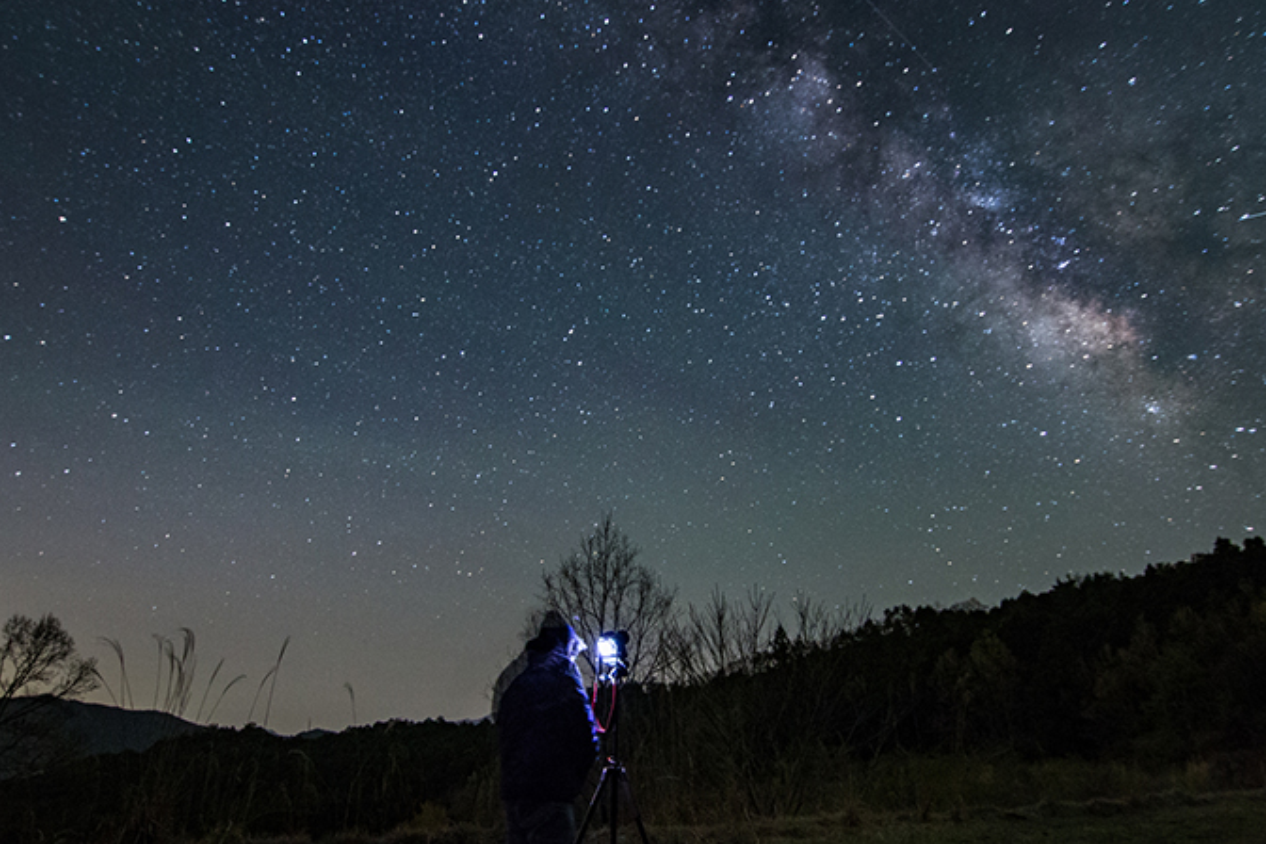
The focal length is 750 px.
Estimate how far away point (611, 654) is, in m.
5.289
